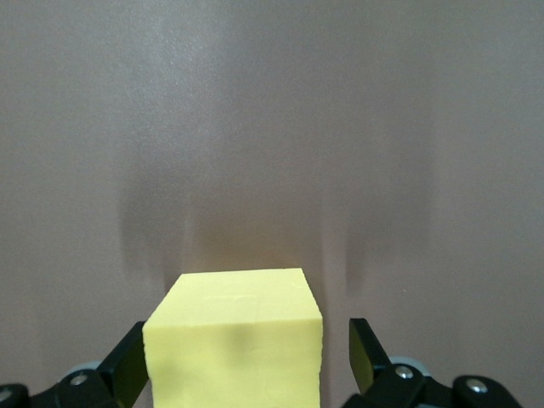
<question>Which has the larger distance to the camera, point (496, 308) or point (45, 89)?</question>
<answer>point (496, 308)</answer>
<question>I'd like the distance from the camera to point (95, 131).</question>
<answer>16.1 centimeters</answer>
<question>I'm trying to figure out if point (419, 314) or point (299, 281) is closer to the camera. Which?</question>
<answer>point (299, 281)</answer>
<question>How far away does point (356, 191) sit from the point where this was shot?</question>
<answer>17.1 centimeters</answer>
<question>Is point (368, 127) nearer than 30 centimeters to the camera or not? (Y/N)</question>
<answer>Y</answer>
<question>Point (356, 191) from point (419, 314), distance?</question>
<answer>7.7 centimeters</answer>
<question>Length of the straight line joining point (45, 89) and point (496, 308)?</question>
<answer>26.2 centimeters</answer>
